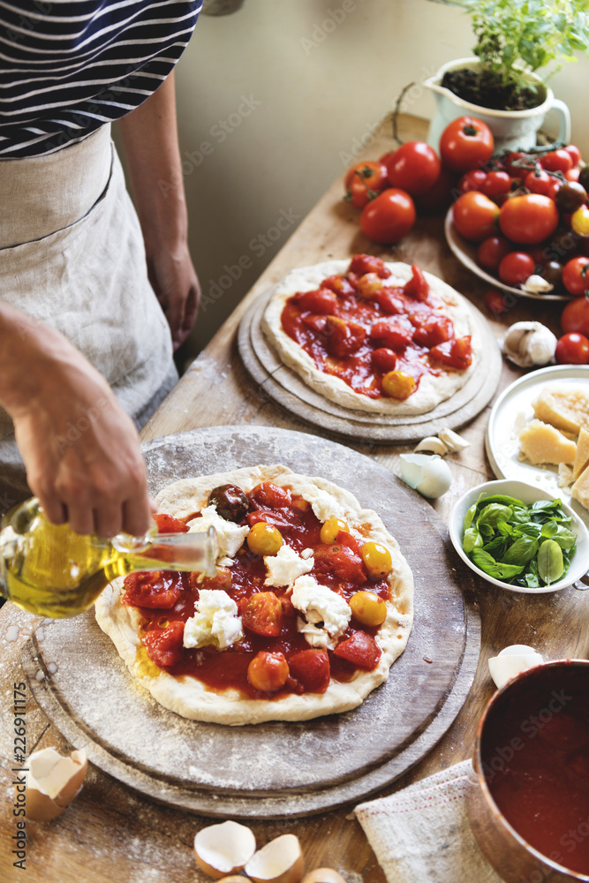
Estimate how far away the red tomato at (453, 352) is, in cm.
232.0
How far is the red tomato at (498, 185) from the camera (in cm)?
273.0
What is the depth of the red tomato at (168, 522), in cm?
170.4
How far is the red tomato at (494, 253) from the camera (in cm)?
264.5
